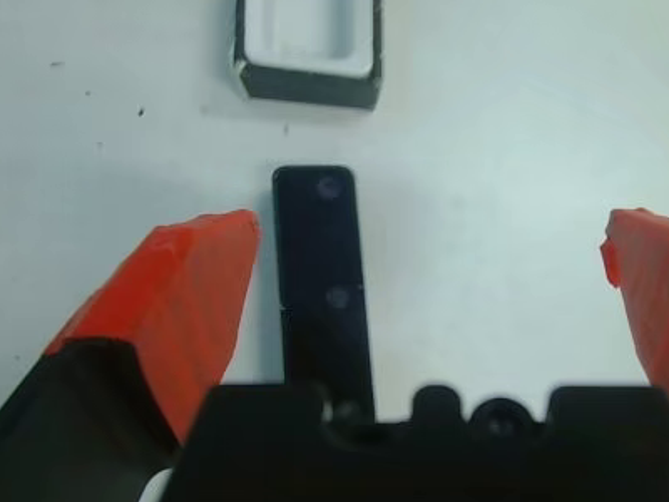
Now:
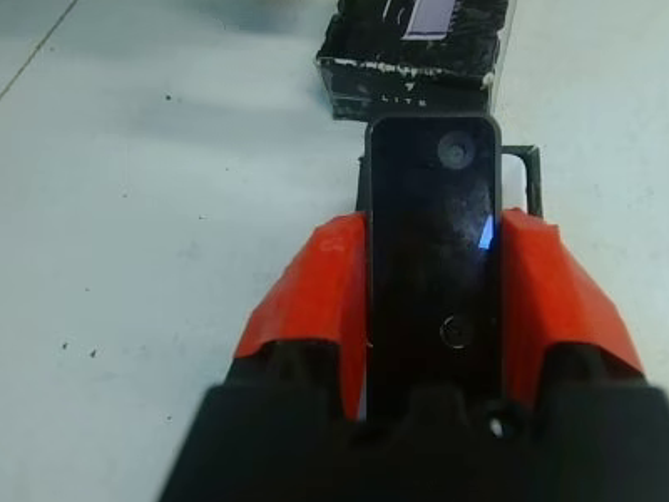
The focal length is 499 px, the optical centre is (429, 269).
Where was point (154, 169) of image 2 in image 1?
out of view
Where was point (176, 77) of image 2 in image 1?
out of view
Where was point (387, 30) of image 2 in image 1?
out of view
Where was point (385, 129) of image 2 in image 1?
moved
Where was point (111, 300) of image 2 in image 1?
out of view
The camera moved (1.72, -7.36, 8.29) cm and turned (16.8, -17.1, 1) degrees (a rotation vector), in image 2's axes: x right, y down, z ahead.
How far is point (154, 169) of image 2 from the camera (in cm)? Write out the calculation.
In image 1: out of view, so can't triangulate
Depth by eye: about 17.1 cm
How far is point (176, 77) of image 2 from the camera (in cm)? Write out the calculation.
In image 1: out of view, so can't triangulate
Depth by eye: about 18.8 cm
